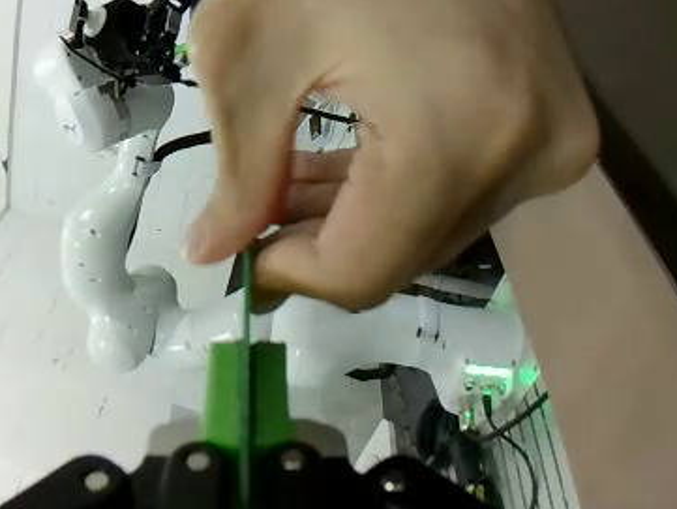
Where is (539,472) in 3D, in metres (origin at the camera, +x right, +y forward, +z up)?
(0.290, 0.898, -0.308)

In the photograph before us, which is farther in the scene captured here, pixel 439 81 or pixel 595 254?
pixel 595 254

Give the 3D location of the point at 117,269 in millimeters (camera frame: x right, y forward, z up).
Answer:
(-351, 1034, -27)

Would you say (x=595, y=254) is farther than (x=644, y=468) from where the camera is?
Yes

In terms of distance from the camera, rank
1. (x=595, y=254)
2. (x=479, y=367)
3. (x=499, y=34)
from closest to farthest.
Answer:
1. (x=499, y=34)
2. (x=595, y=254)
3. (x=479, y=367)

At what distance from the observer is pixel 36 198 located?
3.654 metres

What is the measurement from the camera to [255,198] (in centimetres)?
17.4

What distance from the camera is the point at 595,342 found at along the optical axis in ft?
2.091

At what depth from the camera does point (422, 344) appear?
100.5 cm

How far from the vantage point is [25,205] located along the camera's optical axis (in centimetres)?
367.8

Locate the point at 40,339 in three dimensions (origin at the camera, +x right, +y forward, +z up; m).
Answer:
(-1.440, 3.047, -0.435)

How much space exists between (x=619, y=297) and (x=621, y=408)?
108 mm

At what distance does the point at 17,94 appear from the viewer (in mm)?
3264

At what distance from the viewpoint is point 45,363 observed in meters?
2.949

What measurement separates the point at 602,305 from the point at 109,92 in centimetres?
64.1

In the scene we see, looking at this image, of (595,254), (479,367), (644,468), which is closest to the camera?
(644,468)

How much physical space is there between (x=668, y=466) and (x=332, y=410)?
3013 millimetres

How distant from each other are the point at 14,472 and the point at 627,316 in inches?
101.80

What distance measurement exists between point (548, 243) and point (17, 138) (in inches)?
133.30

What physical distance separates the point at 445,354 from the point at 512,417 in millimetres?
149

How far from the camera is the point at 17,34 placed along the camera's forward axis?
3.057 meters

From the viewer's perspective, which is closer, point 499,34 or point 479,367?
point 499,34

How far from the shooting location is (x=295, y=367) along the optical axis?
3.119 feet
